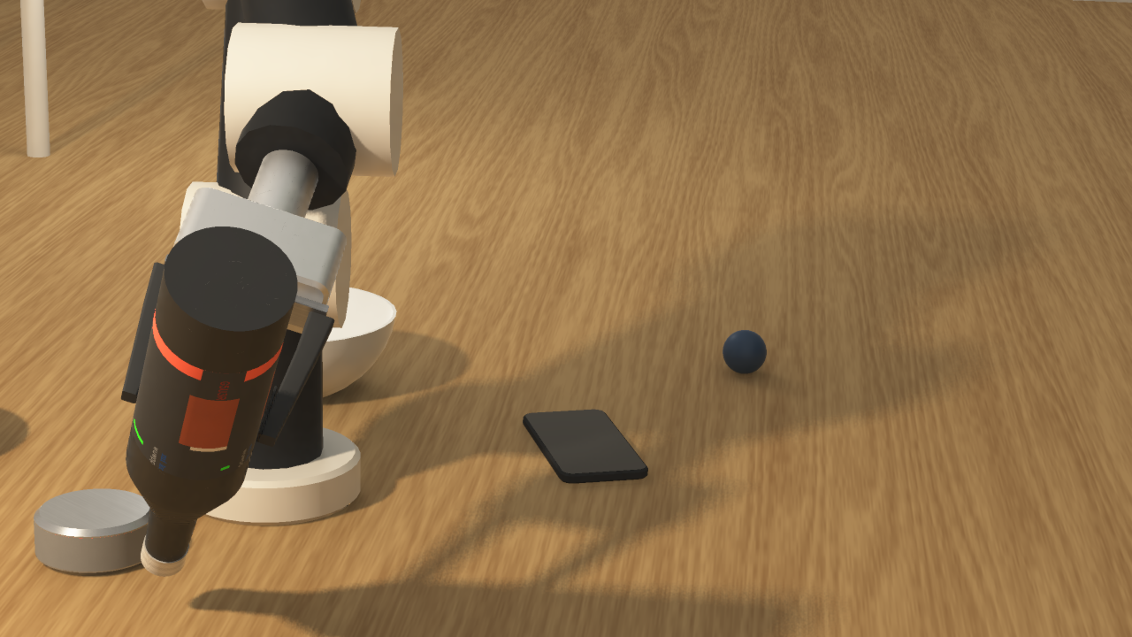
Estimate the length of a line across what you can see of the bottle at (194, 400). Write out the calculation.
Physical size ≈ 7.4 cm
Endpoints: (139, 386), (261, 417)
Size in pixels = √((261 − 139)² + (417 − 386)²) = 126 px
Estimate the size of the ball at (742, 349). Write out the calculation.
Physical size ≈ 3.9 cm
Endpoints: (729, 336), (760, 367)
Size in pixels = √((760 − 729)² + (367 − 336)²) = 44 px
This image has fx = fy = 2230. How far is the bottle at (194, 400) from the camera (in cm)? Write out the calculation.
Depth = focal length × physical size ÷ size in pixels = 2230 × 7.4 ÷ 126 = 131.0 cm
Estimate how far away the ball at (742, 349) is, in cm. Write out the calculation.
Depth = focal length × physical size ÷ size in pixels = 2230 × 3.9 ÷ 44 = 197.7 cm
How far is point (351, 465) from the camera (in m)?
1.685
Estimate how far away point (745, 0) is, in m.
4.134
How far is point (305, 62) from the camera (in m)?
1.531
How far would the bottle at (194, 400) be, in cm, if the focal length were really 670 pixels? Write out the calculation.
Depth = focal length × physical size ÷ size in pixels = 670 × 7.4 ÷ 126 = 39.3 cm
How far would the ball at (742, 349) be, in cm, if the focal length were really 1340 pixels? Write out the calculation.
Depth = focal length × physical size ÷ size in pixels = 1340 × 3.9 ÷ 44 = 118.8 cm
